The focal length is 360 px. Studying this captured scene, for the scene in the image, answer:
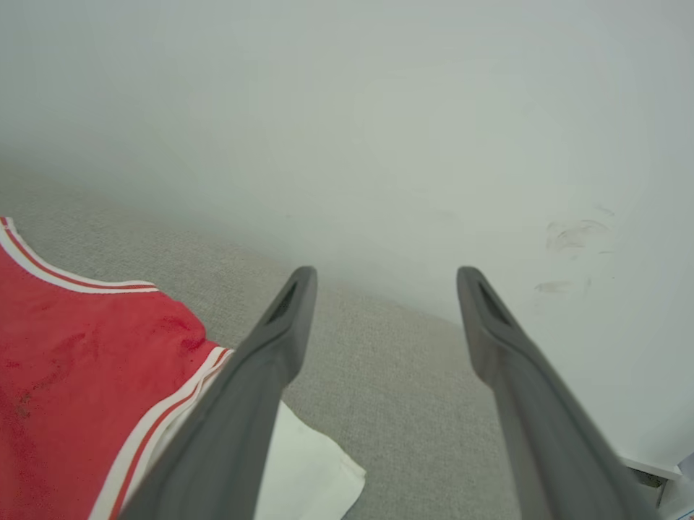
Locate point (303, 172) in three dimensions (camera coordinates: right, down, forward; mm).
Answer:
(-63, -132, 531)

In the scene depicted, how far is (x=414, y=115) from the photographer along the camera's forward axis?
18.39 inches

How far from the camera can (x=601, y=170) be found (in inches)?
17.96

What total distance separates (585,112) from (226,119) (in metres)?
0.494

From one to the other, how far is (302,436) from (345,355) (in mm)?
86

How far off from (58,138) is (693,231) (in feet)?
3.265

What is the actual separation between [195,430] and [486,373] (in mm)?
61

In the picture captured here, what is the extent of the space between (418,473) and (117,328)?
228 millimetres

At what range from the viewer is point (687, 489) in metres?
0.642

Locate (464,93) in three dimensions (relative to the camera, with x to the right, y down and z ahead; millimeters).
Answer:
(155, -220, 445)

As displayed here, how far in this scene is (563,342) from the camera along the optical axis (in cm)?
59.5

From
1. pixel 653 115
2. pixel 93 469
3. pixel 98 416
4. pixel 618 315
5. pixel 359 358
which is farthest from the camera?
pixel 618 315

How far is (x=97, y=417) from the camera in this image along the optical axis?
0.202 metres

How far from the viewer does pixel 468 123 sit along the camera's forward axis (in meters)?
0.460

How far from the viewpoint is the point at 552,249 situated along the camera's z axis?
520 millimetres

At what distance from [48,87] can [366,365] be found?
62.1 centimetres

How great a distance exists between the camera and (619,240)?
1.627 ft

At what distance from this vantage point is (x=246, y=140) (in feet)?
1.716

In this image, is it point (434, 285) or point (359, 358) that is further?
point (434, 285)

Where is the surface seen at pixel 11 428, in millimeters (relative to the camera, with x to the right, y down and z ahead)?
(-167, 84, 182)

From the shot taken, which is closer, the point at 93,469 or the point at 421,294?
the point at 93,469

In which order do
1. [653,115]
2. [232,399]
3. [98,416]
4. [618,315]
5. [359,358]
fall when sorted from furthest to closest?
[618,315] > [653,115] > [359,358] > [98,416] > [232,399]

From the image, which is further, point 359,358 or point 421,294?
point 421,294
